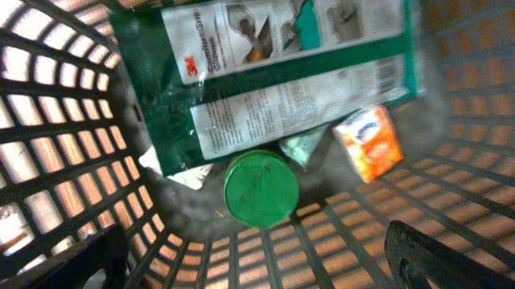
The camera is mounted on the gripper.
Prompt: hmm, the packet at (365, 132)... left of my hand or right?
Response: I'd say right.

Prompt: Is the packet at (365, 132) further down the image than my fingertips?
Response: No.

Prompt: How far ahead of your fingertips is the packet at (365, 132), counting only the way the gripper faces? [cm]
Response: 19.4 centimetres ahead.

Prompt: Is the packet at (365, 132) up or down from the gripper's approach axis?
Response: It's down.

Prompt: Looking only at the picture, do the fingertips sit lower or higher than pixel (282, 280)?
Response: The fingertips are higher in the picture.

